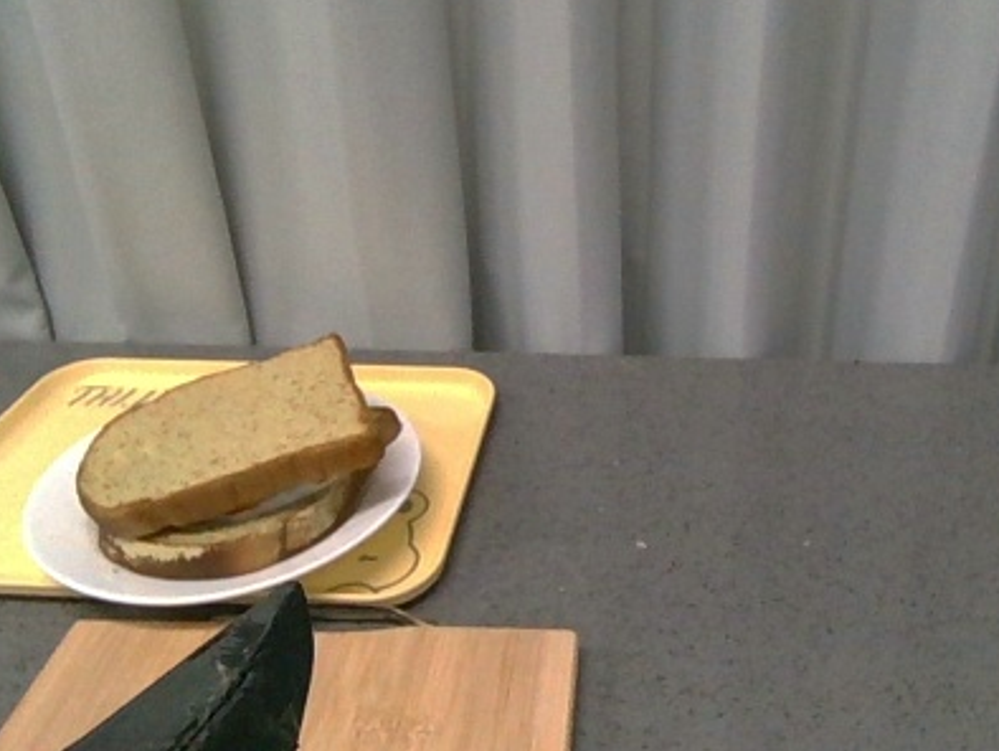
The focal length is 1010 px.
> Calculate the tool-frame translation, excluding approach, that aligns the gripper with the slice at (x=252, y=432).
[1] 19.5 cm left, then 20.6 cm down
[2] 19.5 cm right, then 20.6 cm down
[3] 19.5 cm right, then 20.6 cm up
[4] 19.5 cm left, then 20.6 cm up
1
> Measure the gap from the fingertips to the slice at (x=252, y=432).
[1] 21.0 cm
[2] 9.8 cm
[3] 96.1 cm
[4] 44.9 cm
4
